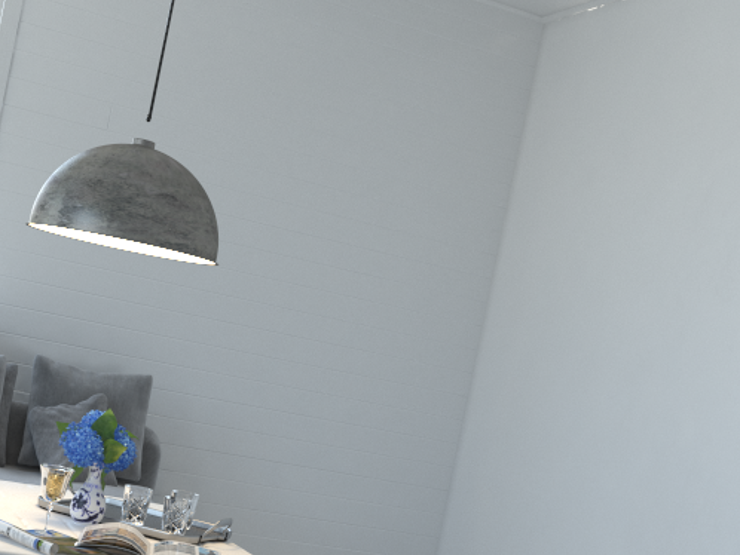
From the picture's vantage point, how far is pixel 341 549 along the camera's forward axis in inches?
307

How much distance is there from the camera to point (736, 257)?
6.04 metres

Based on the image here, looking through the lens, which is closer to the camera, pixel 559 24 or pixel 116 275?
pixel 116 275

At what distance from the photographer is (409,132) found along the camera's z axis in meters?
7.92

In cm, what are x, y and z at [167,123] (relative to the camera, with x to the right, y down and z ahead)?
(-112, -85, 734)

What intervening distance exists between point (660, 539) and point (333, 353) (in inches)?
95.3

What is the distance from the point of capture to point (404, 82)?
7898 mm

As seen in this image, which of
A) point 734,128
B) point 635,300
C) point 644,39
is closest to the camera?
point 734,128

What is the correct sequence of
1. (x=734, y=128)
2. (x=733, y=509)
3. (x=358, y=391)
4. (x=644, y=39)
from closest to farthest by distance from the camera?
(x=733, y=509) < (x=734, y=128) < (x=644, y=39) < (x=358, y=391)

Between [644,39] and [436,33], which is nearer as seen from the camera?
[644,39]

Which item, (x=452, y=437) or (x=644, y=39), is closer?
(x=644, y=39)

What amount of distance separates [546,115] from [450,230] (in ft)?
2.90

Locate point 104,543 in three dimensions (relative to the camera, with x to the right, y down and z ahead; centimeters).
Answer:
(-74, 74, 361)

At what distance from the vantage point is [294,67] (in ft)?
25.0

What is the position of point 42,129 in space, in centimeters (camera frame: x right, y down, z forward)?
(-175, -79, 708)

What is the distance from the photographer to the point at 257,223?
7.56 metres

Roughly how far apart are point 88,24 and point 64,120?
0.53 metres

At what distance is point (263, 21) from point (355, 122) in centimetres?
78

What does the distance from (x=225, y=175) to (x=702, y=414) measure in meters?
3.01

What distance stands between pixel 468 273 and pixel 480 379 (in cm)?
65

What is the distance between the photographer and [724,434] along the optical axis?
5834 millimetres

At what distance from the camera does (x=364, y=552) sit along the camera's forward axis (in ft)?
25.8

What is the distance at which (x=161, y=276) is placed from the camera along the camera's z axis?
7.34m
